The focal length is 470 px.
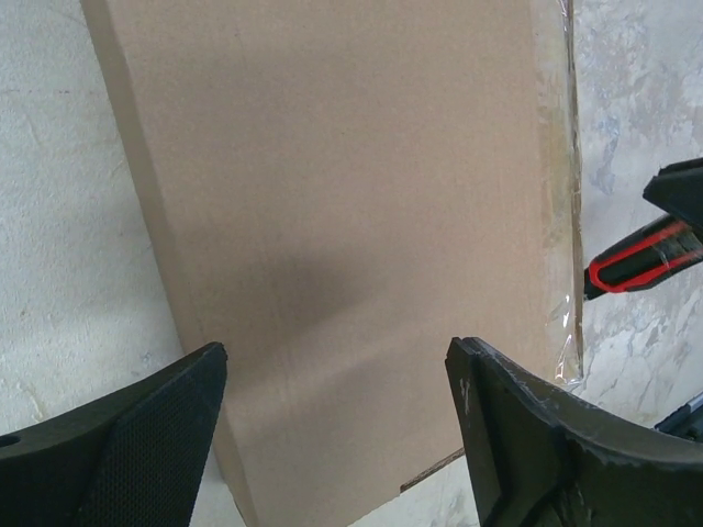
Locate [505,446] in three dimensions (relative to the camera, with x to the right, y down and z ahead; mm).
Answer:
(36, 43, 109)

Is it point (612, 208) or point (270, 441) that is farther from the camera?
point (612, 208)

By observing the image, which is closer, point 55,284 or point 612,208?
point 55,284

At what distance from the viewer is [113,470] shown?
0.086 meters

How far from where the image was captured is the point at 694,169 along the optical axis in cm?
22.9

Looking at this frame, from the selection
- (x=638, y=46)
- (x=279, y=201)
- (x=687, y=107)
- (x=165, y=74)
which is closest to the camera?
(x=165, y=74)

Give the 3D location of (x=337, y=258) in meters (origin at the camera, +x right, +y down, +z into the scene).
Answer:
(-0.005, -0.002, 0.164)

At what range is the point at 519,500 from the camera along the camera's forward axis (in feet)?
0.327

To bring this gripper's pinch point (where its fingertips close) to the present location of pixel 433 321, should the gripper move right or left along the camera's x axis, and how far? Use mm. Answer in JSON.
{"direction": "right", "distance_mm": 35}

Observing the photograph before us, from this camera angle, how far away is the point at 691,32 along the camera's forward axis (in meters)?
0.368

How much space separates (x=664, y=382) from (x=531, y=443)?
17.11 inches

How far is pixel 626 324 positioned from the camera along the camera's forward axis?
384 mm

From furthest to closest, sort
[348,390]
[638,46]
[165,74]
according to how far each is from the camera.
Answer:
[638,46] > [348,390] > [165,74]

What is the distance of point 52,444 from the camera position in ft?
0.245

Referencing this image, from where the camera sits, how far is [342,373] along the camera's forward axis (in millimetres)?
170

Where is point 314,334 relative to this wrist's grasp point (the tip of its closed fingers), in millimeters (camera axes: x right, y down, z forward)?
(-10, -1, 15)

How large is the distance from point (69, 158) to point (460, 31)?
0.153 metres

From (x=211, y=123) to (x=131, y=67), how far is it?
2.4 centimetres

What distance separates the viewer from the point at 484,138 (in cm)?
18.9

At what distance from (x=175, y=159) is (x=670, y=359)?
1.562ft

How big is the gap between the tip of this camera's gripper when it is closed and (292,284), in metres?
0.027

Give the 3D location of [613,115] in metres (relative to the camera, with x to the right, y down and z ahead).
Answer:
(0.190, -0.107, 0.333)

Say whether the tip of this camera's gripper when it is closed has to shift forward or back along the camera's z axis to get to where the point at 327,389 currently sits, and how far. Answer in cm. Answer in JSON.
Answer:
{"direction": "forward", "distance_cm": 2.0}

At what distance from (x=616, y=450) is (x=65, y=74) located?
20.1 cm

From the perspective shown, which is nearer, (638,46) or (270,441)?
(270,441)

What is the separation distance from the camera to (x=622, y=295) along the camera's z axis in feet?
1.225
